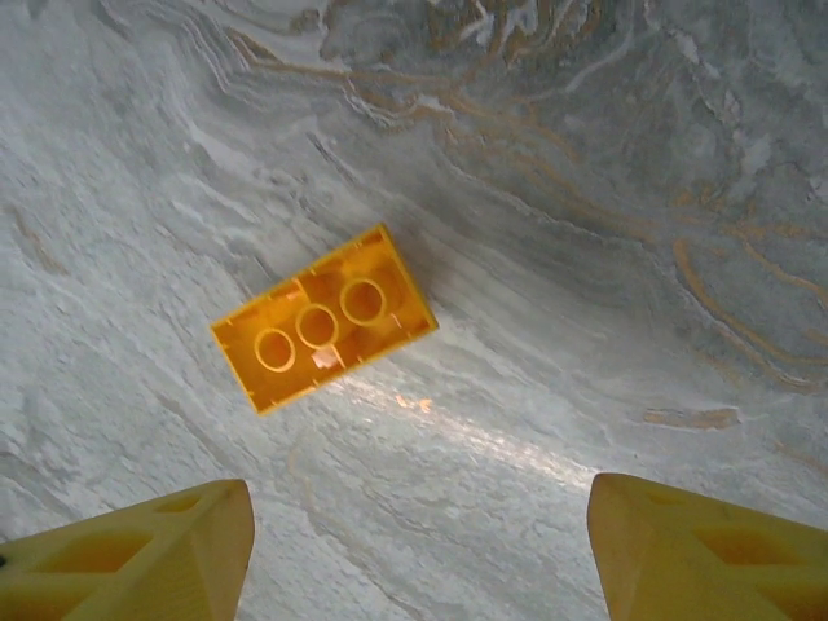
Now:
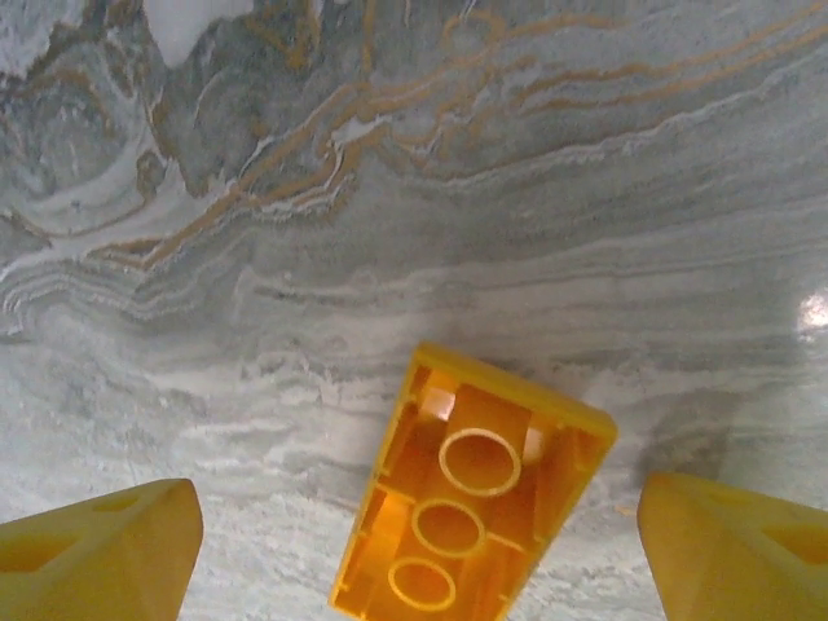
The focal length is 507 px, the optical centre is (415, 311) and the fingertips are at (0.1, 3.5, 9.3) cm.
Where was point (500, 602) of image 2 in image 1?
[310, 383]
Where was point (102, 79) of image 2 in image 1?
out of view
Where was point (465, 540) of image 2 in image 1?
[319, 339]
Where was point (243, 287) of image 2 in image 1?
[301, 126]
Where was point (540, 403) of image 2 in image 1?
[414, 294]
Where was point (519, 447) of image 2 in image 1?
[387, 309]
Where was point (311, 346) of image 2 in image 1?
[311, 188]
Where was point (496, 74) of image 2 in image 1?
[514, 138]
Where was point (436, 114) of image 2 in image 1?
[475, 130]
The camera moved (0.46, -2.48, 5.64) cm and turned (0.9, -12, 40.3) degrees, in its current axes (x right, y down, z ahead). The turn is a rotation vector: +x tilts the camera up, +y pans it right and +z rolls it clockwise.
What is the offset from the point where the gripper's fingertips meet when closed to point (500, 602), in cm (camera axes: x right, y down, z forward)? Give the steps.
Match in image 1: (310, 383)
Lens distortion: small
With the camera's turn undone = (310, 383) rotated by (-0.9, 12, -40.3) degrees = (482, 405)
Disparity in y = 405 - 602 = -197 px
Pixels from centre = 405 - 311 = 94 px
Depth = (focal length × move down - pixels from centre × move ahead) / disparity = (507 × (-2.48) - 94 × 5.64) / (-197) = (-1257.36 - 530.16) / (-197) = -1787.52 / (-197) = 9.1 cm
Right of the camera = (x - centre x) × depth / focal length = (500 - 415) × 9.1 / 507 = 1.5 cm
Down from the camera = (y - centre y) × depth / focal length = (602 - 311) × 9.1 / 507 = 5.2 cm
Offset = (right, down, depth) - fingertips = (1.5, 5.2, 9.1) - (0.1, 3.5, 9.3) = (1.4, 1.7, -0.2) cm
Between the fingers? maybe
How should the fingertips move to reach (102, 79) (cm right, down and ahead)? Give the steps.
Match in image 1: out of view, so can't triangulate
Depth ≈ 9.7 cm
Right of the camera = (x - centre x) × depth / focal length = (102 - 415) × 9.7 / 507 = -6.0 cm
Down from the camera = (y - centre y) × depth / focal length = (79 - 311) × 9.7 / 507 = -4.4 cm
Offset = (right, down, depth) - fingertips = (-6.0, -4.4, 9.7) - (0.1, 3.5, 9.3) = (-6.1, -7.9, 0.4) cm
Between the fingers? no
